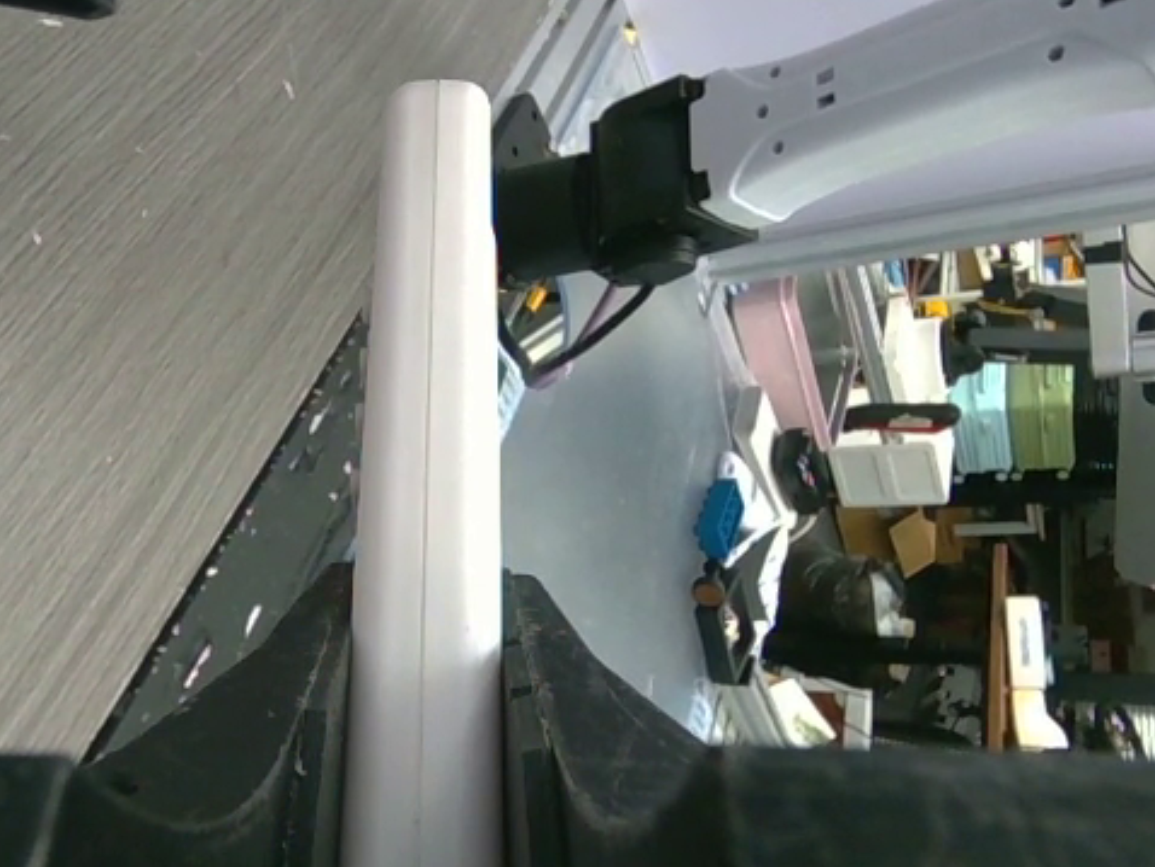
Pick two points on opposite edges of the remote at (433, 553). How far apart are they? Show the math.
True size ≈ 1.6 cm
Opposite edges: (356, 553), (501, 553)
Size in pixels = 501 - 356 = 145 px
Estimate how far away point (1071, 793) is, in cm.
3.4
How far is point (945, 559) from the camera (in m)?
4.255
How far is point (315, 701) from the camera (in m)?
0.097
